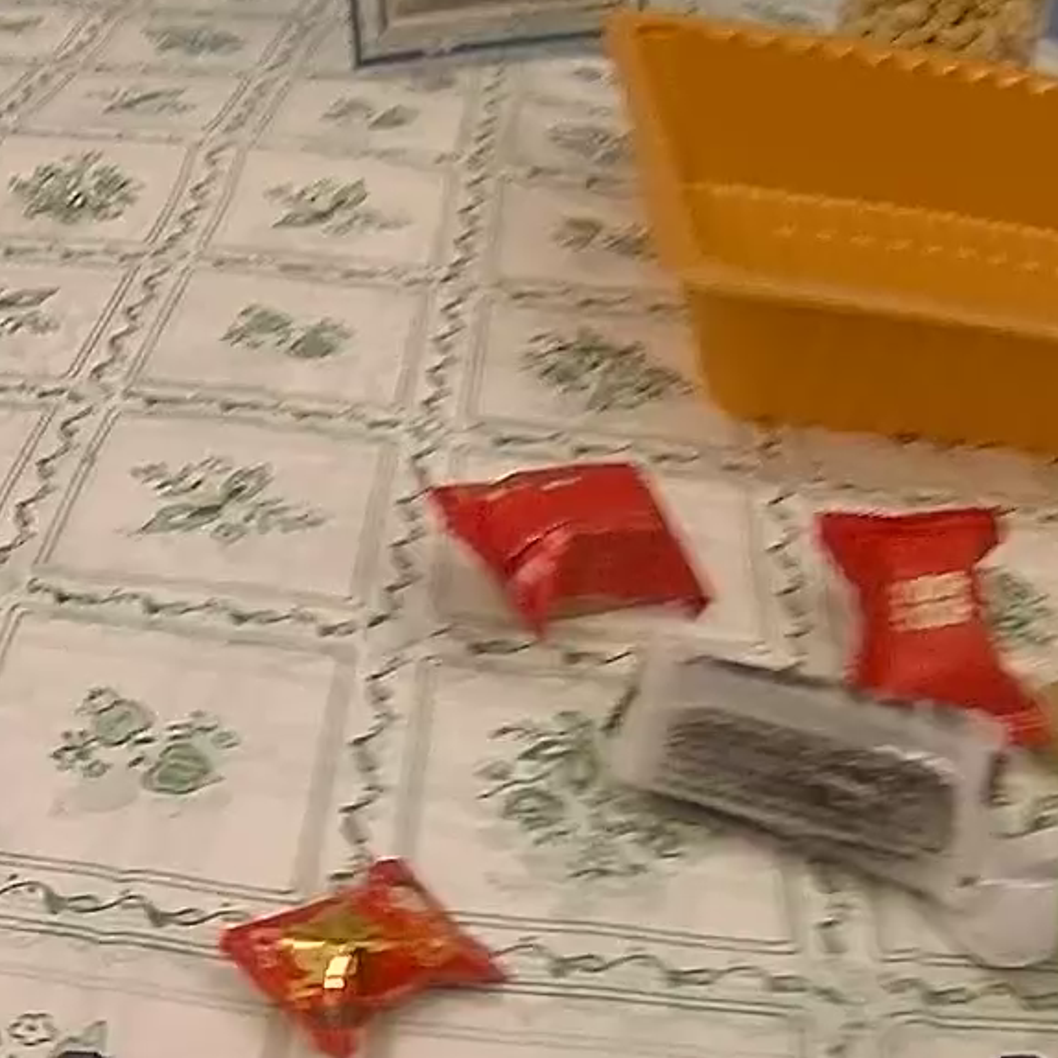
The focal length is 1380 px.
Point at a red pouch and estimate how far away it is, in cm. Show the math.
Position in the image: (572, 548)
Endpoints: (556, 466), (575, 618)
Size in pixels = √((575 − 556)² + (618 − 466)²) = 153 px
Real size ≈ 3.7 cm
Distance = focal length × real size / size in pixels = 1380 × 3.7 / 153 = 33.4 cm
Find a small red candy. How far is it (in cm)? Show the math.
Position in the image: (360, 981)
Endpoints: (270, 1005), (445, 910)
Size in pixels = √((445 − 270)² + (1005 − 910)²) = 199 px
Real size ≈ 3.8 cm
Distance = focal length × real size / size in pixels = 1380 × 3.8 / 199 = 26.4 cm
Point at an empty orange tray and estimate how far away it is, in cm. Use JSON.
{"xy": [1033, 262], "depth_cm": 51.4}
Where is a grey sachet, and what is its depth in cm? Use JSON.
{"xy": [802, 778], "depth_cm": 28.6}
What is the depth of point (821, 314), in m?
0.365
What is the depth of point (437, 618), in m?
0.334
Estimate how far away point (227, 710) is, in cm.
30.4
